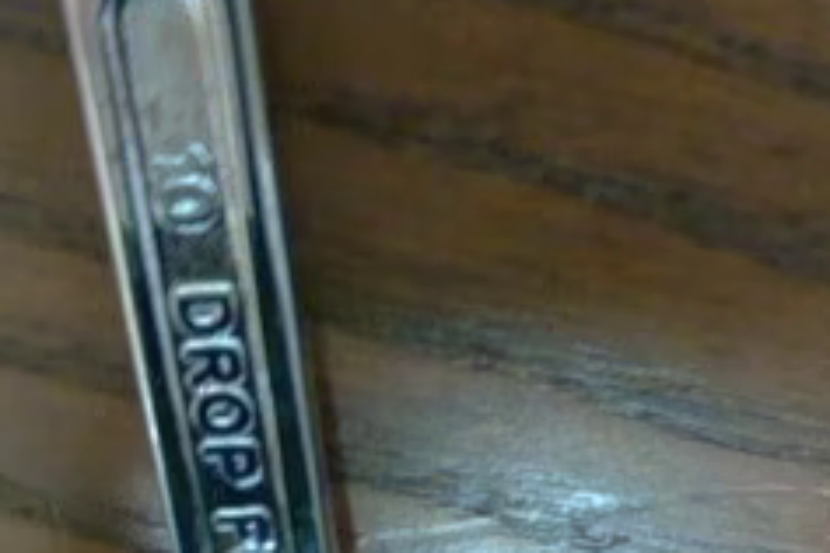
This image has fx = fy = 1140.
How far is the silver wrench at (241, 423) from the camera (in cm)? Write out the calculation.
True span ≈ 1.0 cm
Edges: (156, 441), (311, 410)
Span in the image = √((311 − 156)² + (441 − 410)²) = 158 px
Distance from the camera = focal length × true span ÷ span in the image = 1140 × 1.0 ÷ 158 = 7.2 cm
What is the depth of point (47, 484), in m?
0.08
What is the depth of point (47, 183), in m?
0.07
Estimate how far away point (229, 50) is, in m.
0.06
